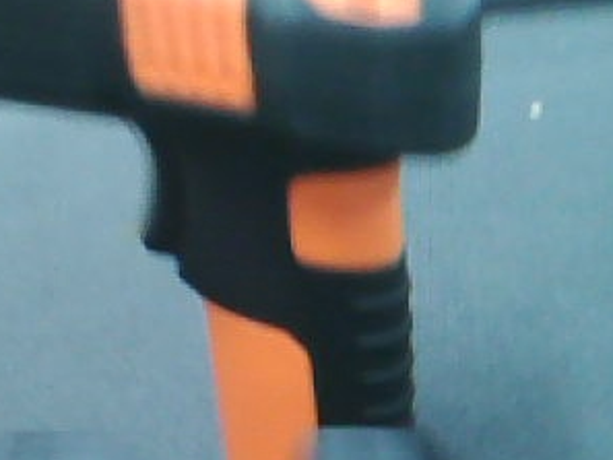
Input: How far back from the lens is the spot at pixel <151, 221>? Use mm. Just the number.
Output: 216
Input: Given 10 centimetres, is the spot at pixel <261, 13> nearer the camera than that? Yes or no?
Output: no
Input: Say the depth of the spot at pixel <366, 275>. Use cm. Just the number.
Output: 21
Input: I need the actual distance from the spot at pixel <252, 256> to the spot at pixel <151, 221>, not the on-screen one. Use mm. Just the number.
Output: 26
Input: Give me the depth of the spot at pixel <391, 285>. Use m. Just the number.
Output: 0.21
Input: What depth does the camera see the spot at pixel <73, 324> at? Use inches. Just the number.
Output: 16
